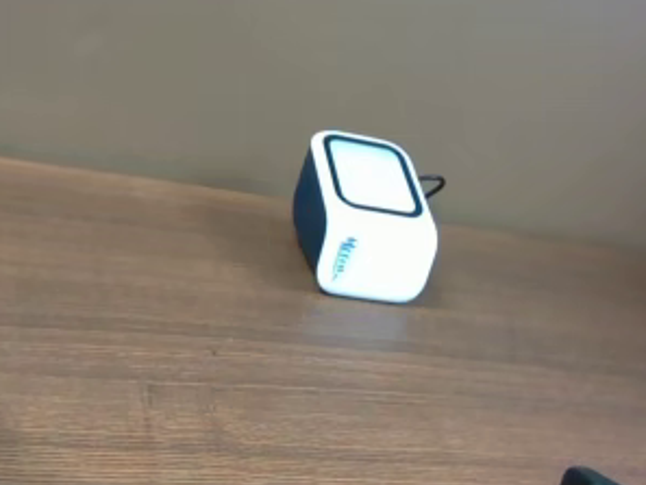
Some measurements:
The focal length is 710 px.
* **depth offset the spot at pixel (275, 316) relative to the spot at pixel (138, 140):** -137 mm
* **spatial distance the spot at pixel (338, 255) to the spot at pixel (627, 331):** 279 mm
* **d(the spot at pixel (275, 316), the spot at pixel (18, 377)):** 185 mm
